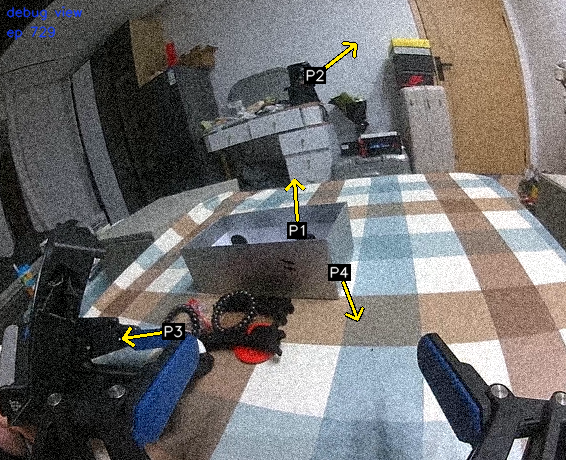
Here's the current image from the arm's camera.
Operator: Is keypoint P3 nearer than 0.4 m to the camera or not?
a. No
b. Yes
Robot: b
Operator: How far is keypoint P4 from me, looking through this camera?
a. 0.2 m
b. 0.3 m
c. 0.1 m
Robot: a
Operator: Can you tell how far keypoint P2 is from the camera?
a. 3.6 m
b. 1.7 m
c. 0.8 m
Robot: b
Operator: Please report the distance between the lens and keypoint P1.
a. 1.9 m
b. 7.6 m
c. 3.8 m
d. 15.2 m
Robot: a
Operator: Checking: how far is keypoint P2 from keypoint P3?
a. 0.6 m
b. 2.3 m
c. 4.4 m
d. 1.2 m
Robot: b
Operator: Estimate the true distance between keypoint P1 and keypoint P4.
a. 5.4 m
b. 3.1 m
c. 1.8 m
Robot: c
